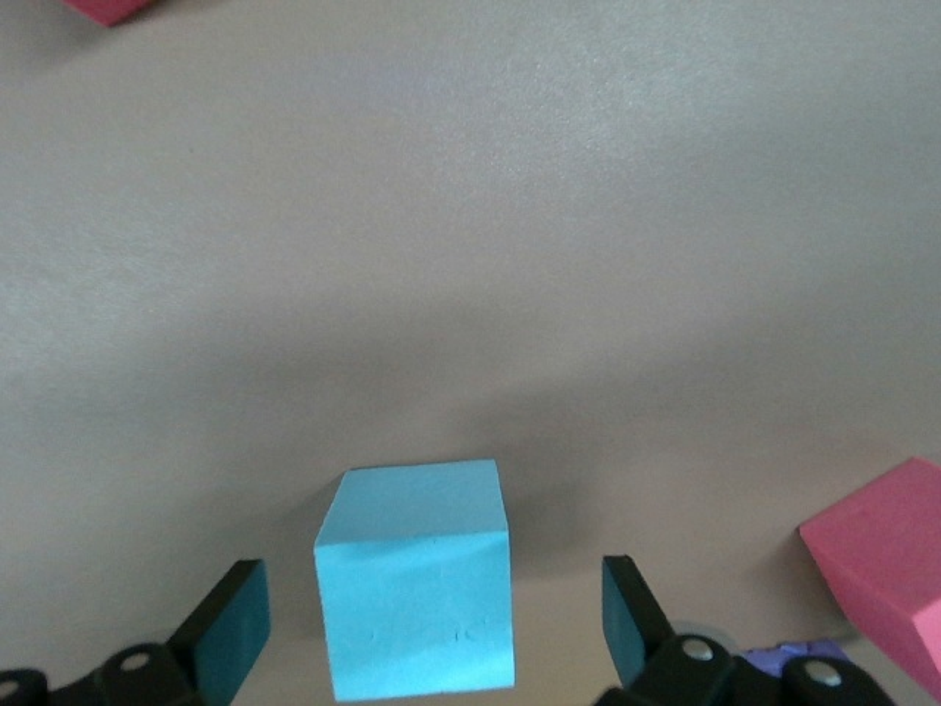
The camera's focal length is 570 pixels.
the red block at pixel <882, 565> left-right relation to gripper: right
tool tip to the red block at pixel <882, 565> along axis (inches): 1.7
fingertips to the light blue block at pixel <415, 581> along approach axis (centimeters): 1.3
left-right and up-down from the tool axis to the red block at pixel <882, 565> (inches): right: 6.5 / down: 1.0
